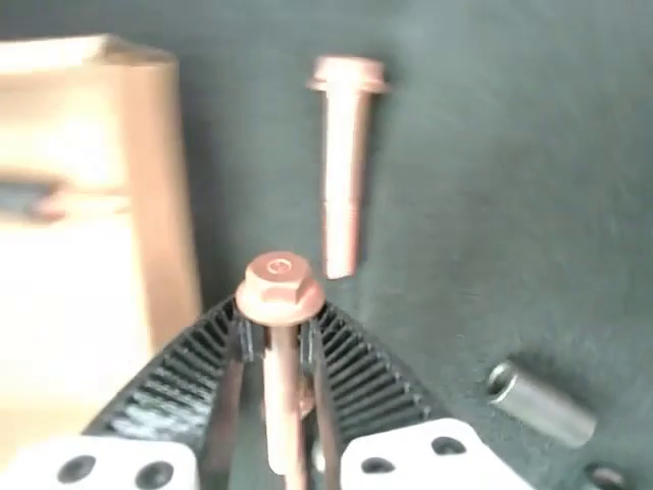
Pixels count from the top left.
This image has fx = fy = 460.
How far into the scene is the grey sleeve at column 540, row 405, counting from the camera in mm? About 169 millimeters
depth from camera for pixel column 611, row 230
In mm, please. About 149 millimeters
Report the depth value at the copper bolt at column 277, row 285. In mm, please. About 112 millimeters
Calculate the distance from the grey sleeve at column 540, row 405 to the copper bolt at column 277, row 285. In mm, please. About 118 millimeters
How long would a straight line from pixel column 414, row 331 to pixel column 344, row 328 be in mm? About 70 millimeters
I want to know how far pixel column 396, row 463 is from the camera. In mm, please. About 73 millimeters
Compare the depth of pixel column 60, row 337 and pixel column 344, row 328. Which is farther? Pixel column 60, row 337
